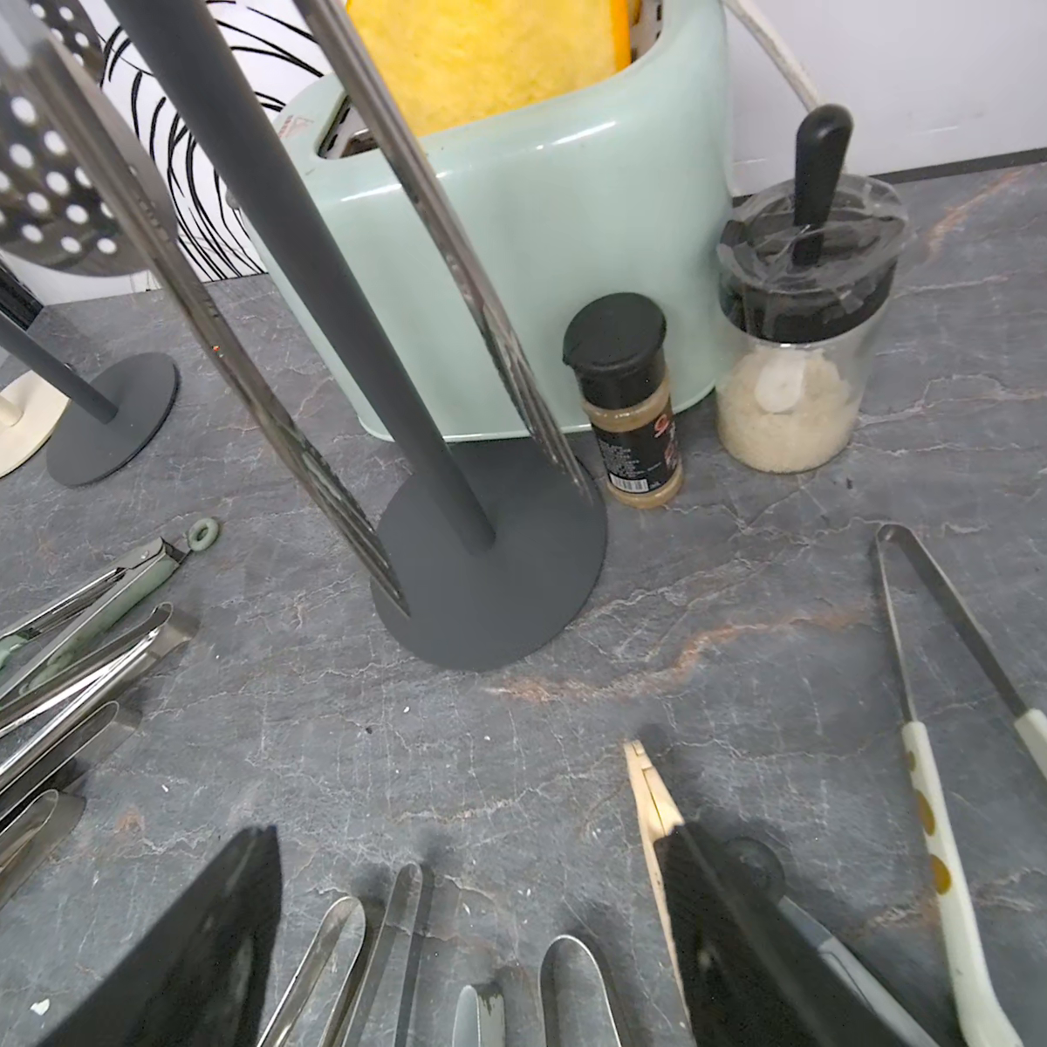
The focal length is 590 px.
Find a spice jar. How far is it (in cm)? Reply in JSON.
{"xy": [618, 332], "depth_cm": 23.4}
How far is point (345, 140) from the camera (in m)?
0.274
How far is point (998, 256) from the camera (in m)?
0.310
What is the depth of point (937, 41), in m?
0.330
